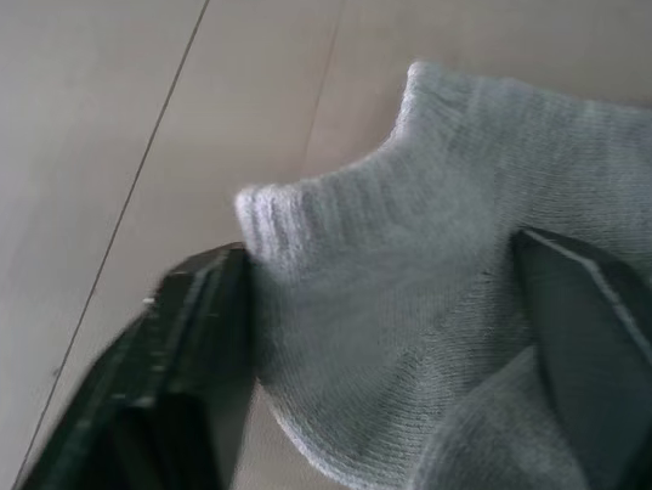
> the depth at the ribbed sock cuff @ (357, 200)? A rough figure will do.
85 mm
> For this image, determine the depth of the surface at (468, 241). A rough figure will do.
97 mm
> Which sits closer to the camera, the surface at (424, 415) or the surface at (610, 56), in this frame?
The surface at (424, 415)
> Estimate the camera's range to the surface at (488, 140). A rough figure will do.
99 mm
